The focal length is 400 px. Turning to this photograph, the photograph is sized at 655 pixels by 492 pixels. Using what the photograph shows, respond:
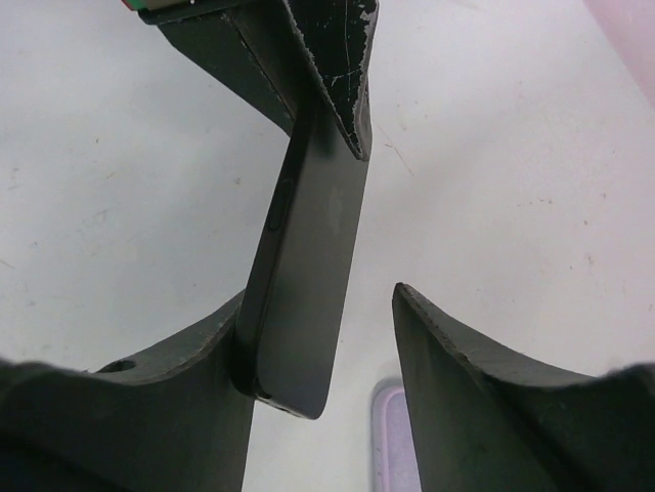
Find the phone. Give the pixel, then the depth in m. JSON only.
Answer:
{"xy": [308, 267], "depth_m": 0.129}

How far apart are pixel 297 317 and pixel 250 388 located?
0.027 metres

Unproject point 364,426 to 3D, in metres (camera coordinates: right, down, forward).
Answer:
(0.021, 0.106, 0.227)

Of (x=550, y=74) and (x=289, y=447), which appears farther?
(x=550, y=74)

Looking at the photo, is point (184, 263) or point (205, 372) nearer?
point (205, 372)

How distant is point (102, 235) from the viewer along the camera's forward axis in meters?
0.200

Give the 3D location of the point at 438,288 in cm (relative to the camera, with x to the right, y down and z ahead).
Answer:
(7.5, 3.3, 27.5)

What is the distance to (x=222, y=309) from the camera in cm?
11.8

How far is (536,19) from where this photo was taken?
0.420 meters

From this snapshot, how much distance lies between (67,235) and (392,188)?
7.68 inches

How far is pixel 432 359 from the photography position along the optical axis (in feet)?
0.316

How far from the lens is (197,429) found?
0.078m

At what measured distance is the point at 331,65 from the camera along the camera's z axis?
117 millimetres

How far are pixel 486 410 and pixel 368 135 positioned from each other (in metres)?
0.122

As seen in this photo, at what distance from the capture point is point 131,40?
234 millimetres

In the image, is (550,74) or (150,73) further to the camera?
(550,74)

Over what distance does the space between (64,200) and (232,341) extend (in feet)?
0.483

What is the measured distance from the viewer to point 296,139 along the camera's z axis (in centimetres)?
12.8
